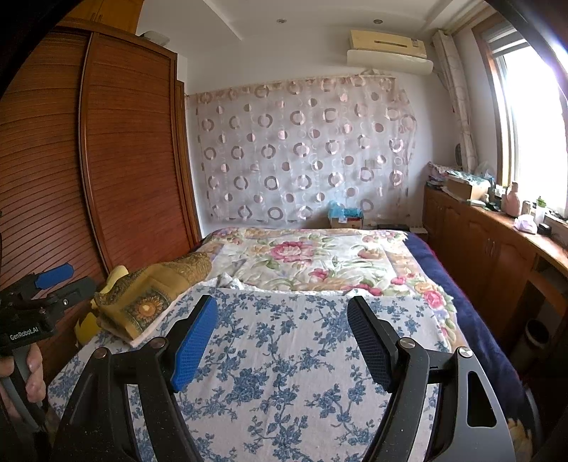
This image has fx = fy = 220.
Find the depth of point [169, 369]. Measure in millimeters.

The camera is 64 mm from point [169, 369].

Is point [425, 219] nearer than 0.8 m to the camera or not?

No.

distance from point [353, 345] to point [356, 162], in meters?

My estimate is 1.840 m.

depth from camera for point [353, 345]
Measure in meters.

That's 0.308 m.

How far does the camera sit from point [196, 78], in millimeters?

1693 mm.

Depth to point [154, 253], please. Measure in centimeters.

About 102.1 cm.

